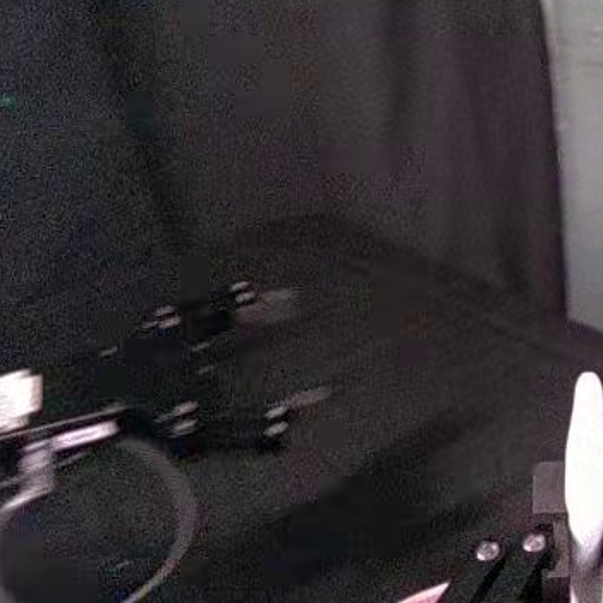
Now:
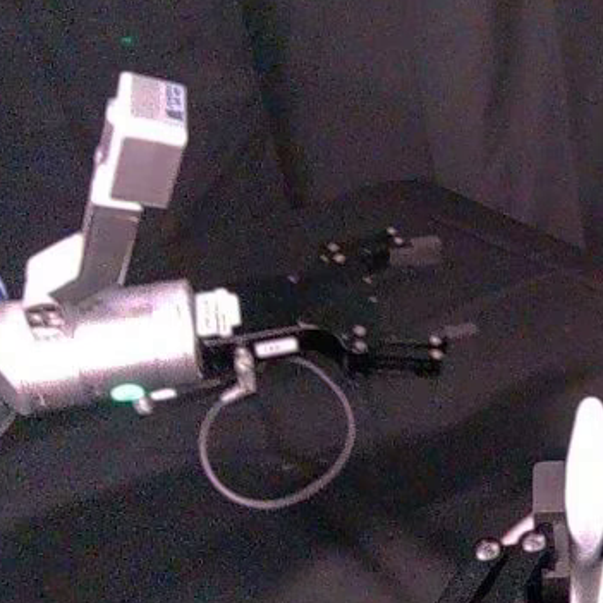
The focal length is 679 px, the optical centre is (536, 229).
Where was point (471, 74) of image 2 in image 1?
[365, 99]
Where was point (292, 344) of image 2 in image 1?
[105, 430]
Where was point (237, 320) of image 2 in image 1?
[33, 408]
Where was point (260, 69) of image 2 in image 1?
[123, 103]
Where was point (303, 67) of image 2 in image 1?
[174, 99]
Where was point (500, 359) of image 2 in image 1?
[383, 414]
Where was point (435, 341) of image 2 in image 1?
[275, 412]
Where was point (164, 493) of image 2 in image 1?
out of view
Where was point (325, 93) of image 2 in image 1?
[202, 126]
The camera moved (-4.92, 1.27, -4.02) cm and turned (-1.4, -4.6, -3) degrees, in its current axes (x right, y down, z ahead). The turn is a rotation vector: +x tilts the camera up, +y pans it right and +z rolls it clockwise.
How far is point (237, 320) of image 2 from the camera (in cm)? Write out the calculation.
Match in image 1: (33, 408)
Lens distortion: too large to triangulate
Depth by eye: about 37.0 cm
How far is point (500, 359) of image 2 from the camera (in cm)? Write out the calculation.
Match in image 1: (383, 414)
Lens distortion: small
Without the rotation = (383, 414) rotated by (1.4, 4.6, 3) degrees = (431, 387)
Shift in x = 431 - 500 = -69 px
Pixels from centre = 431 - 536 = -105 px
Depth = (focal length * move right - pixels from centre * move ahead) / shift = (679 * (-4.92) - (-105) * (-4.02)) / (-69) = (-3340.68 - 422.1) / (-69) = -3762.78 / (-69) = 54.5 cm
